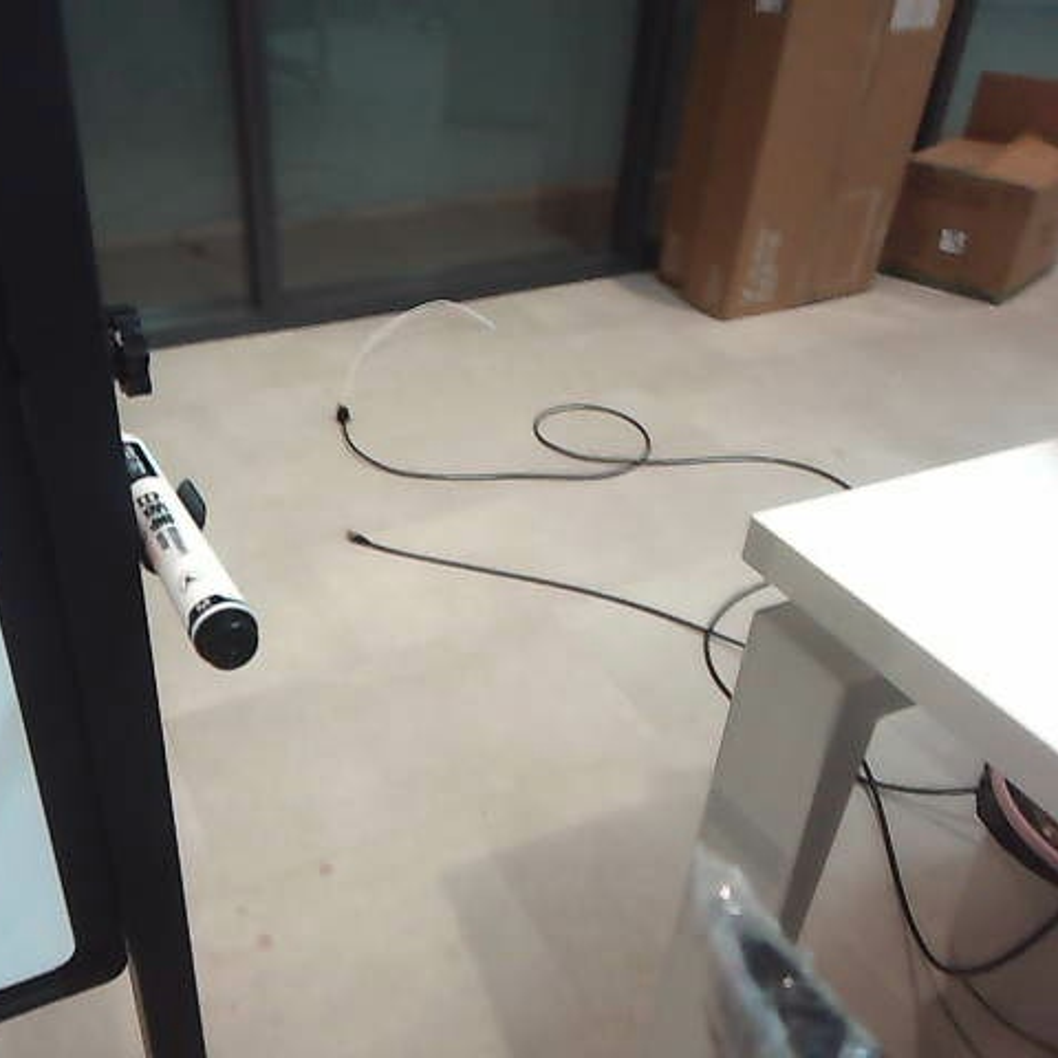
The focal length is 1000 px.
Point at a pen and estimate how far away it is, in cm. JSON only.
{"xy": [190, 580], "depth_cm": 23.7}
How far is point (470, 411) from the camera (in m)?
2.15
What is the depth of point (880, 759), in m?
1.30
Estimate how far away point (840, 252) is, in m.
2.61
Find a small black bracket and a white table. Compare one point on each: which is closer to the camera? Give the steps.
Small black bracket: pixel (131, 351), depth ≈ 24.3 cm
White table: pixel (940, 585), depth ≈ 41.0 cm
Depths: 24.3 < 41.0
Closer to the camera: small black bracket
